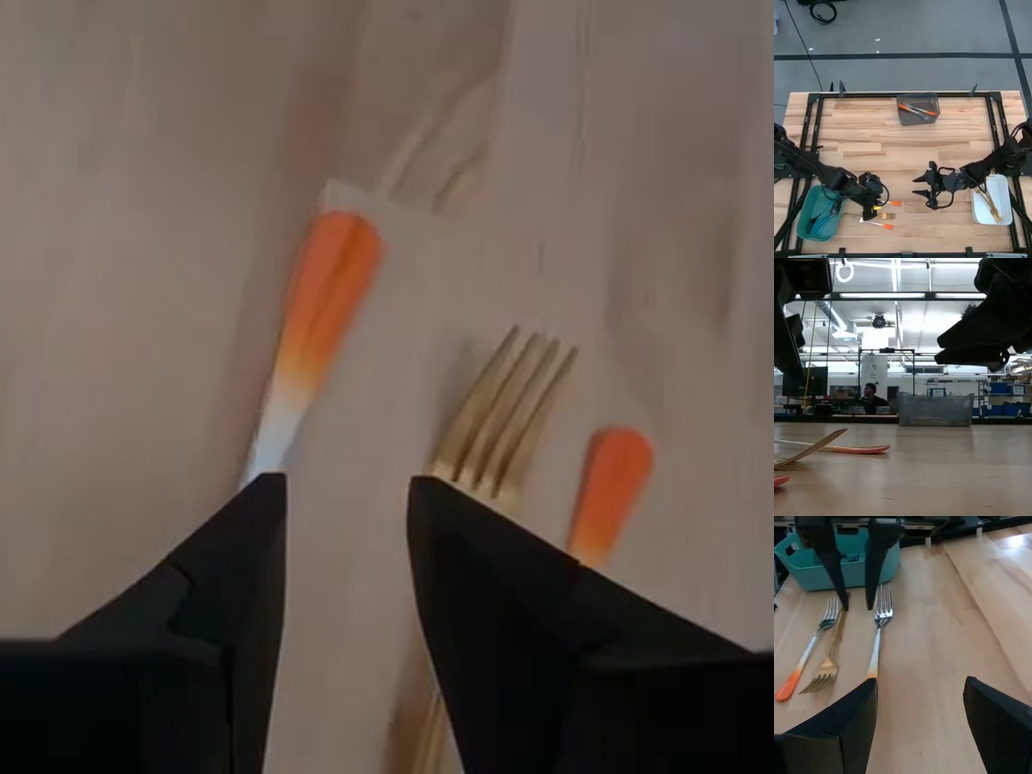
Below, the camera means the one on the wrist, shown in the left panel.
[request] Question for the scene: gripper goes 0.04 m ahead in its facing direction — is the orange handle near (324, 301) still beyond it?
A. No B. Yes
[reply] B.
